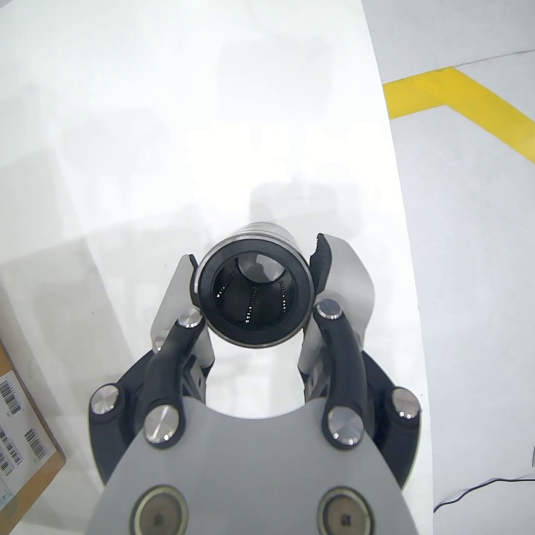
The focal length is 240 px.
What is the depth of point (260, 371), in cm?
18.9
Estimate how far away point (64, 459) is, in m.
0.24
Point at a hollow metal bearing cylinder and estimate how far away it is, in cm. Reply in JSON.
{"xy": [263, 316], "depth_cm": 11.1}
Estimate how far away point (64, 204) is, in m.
0.18
